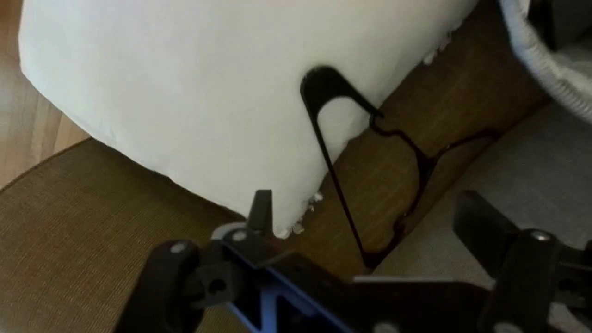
As for the spot at (523, 130) and the spot at (555, 212), the farther away is the spot at (523, 130).
Of the two, the spot at (260, 58) and the spot at (386, 166), the one nearest the camera is the spot at (260, 58).
The camera's distance to the spot at (159, 138) comes out to 41.6 centimetres.
Relative to the camera, the spot at (442, 216) sits at a depth of 48.0 centimetres.
Measured from the camera, the spot at (527, 218) is 34.9 centimetres away.
